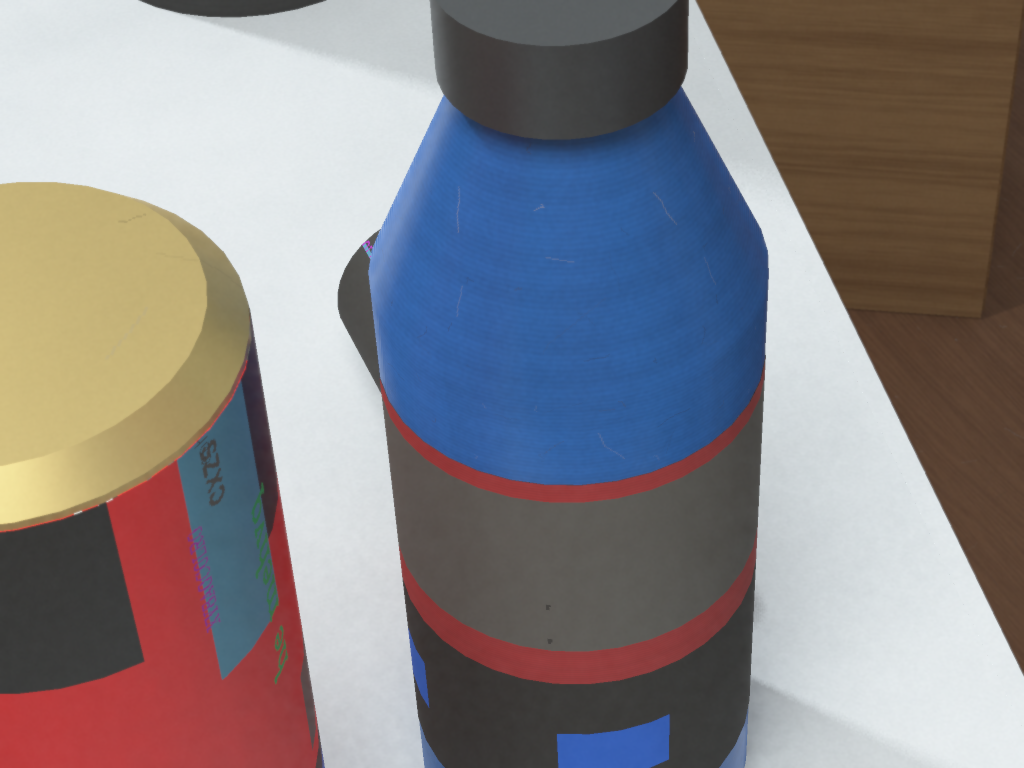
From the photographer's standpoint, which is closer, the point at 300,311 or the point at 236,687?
the point at 236,687

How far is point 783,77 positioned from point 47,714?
1.874 metres

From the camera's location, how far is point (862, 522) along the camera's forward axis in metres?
0.396

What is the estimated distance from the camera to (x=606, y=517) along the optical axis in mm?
291

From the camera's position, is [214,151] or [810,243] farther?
[214,151]

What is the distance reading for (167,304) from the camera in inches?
9.55

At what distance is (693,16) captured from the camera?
1.660 ft

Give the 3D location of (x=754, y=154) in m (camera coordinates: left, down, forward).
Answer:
(-0.050, -0.047, 0.470)

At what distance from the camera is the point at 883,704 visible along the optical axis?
1.208ft

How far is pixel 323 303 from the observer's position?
0.443 meters

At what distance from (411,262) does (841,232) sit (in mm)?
1936

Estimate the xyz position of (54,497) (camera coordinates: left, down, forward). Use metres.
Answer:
(0.045, 0.011, 0.227)

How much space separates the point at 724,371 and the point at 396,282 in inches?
1.65

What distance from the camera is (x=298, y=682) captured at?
10.97 inches

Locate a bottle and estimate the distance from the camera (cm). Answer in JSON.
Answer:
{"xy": [573, 396], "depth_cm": 27.6}

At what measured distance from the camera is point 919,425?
213.5cm

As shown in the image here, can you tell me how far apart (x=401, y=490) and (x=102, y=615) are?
0.075 m
